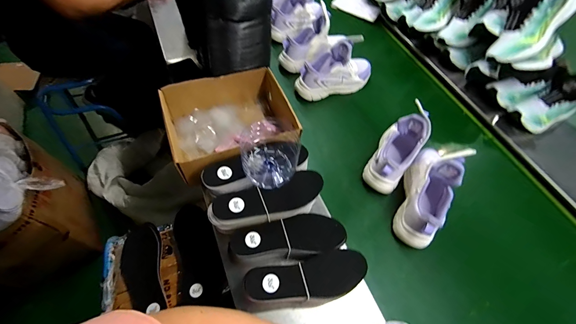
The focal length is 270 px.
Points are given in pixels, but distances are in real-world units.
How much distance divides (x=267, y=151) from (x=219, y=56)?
0.289 m

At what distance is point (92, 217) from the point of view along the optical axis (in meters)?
1.312

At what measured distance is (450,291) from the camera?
21.90 inches

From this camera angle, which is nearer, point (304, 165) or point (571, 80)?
point (304, 165)

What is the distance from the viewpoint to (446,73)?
934 mm

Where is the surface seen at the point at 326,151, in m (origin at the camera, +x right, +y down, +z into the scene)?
(0.099, -0.028, 0.705)

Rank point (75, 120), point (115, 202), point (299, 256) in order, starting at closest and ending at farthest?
point (299, 256)
point (115, 202)
point (75, 120)

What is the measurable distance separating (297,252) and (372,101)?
2.094 feet

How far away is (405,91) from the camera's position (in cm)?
93.1

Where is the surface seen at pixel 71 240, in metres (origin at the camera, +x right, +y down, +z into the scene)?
(-0.788, 0.285, 0.997)

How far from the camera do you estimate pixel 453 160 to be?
0.556m

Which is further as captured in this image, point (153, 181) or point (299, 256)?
point (153, 181)

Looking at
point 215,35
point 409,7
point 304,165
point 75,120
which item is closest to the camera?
point 304,165

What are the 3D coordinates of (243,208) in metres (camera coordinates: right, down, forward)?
(-0.081, 0.084, 0.496)

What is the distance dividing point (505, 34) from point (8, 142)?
1540 millimetres

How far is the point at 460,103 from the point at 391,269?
66.4 centimetres

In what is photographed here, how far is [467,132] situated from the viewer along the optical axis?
85.2 centimetres

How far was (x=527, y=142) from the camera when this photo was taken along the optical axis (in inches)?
31.63

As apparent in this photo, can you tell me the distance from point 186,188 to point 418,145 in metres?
0.964

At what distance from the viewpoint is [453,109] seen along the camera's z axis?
0.874m

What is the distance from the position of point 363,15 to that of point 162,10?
0.754 meters

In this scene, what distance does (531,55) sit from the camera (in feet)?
2.282
